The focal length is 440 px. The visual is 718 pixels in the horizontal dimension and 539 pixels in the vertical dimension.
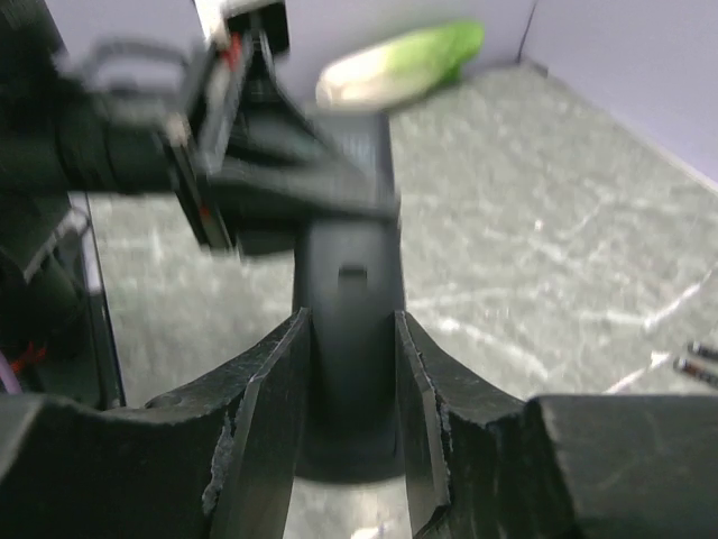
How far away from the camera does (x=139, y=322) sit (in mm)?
368

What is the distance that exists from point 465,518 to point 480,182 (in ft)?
1.68

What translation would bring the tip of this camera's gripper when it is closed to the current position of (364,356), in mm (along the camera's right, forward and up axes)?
(4, 8, -13)

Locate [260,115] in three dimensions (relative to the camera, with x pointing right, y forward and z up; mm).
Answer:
(-53, 218, 75)

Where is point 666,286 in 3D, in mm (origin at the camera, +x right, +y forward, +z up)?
(308, 449, -20)

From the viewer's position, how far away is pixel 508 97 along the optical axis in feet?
2.25

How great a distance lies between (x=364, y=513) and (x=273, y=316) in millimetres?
173

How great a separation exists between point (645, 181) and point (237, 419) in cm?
64.2

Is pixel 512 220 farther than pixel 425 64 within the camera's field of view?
No

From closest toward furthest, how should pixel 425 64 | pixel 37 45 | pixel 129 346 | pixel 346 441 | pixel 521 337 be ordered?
pixel 346 441
pixel 37 45
pixel 129 346
pixel 521 337
pixel 425 64

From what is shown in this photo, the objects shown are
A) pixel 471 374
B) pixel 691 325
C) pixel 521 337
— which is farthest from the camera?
pixel 691 325

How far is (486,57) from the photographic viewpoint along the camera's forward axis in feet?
2.56

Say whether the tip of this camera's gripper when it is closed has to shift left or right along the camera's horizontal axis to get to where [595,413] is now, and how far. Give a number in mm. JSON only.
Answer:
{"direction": "right", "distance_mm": 23}

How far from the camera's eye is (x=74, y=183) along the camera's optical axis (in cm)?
21.2

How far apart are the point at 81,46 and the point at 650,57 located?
2.397ft

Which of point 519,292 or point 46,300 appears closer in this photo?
point 46,300

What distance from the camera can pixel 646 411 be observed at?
0.110 ft

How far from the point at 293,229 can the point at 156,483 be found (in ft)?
0.53

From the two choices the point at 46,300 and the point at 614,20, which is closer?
the point at 46,300

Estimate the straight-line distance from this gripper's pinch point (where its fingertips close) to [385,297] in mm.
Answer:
26

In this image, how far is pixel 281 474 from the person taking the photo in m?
0.10

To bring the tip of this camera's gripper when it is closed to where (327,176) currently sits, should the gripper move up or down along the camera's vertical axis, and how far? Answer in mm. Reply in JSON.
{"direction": "up", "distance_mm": 59}

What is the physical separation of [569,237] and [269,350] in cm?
45.6

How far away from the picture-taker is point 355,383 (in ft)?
0.50

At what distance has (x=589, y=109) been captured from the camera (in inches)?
26.92

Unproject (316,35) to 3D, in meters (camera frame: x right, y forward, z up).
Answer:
(-0.069, 0.599, 0.316)

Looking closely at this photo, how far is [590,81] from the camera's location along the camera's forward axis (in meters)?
0.71
